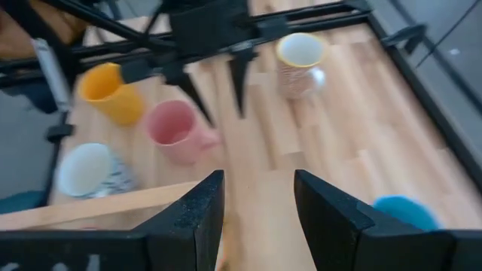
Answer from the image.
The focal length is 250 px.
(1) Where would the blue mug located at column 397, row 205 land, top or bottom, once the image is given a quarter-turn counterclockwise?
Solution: top
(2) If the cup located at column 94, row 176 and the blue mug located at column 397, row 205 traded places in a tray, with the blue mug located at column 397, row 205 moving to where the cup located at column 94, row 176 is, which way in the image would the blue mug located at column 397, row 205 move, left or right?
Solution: left
